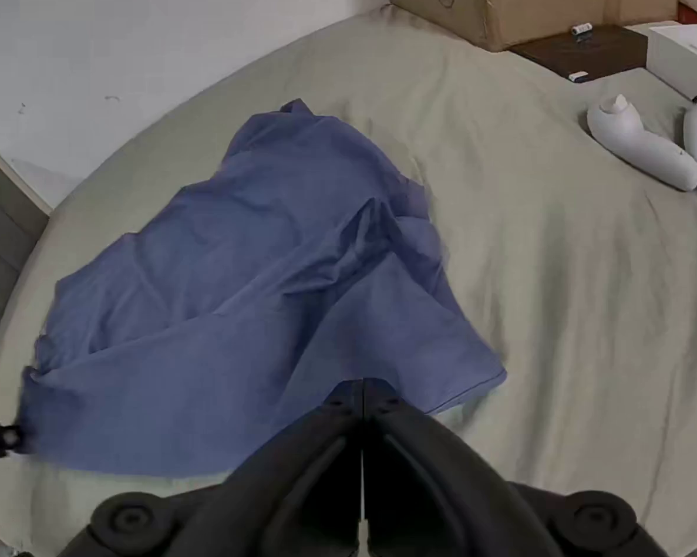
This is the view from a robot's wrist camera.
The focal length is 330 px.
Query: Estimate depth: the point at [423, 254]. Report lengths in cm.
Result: roughly 24 cm
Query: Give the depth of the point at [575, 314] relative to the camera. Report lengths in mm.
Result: roughly 190 mm
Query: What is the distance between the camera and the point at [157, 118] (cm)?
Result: roughly 91 cm
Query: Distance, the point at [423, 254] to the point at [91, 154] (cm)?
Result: roughly 128 cm
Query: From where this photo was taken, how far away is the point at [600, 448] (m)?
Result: roughly 0.14 m
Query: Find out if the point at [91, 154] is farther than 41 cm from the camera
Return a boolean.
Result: true
